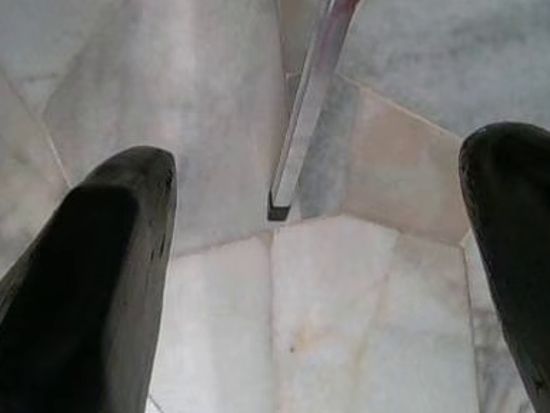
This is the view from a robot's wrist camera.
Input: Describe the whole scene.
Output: The view looks down at a floor of irregular, marble-like pieces in white, grey and pinkish beige, with thin seams between them. A narrow metallic-looking bar enters from the top and ends in a dark tip near the middle. Two black gripper fingers reach in from the left and right sides.
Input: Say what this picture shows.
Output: Two dark gripper fingers are held above a pale stone floor, with a slim silvery bar with a dark tip between them.
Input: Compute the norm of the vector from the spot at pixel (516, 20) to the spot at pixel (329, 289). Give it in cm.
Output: Around 39.3 centimeters
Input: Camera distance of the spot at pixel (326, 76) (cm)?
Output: Around 42.6 centimeters
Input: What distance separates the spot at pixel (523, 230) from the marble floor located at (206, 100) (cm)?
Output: Around 59.0 centimeters
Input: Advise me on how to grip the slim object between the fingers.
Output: Close the fingers gently on its flat sides, keeping them lined up with its length so it doesn't twist or slip.
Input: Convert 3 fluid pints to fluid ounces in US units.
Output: Three US pints equal 48 US fluid ounces.
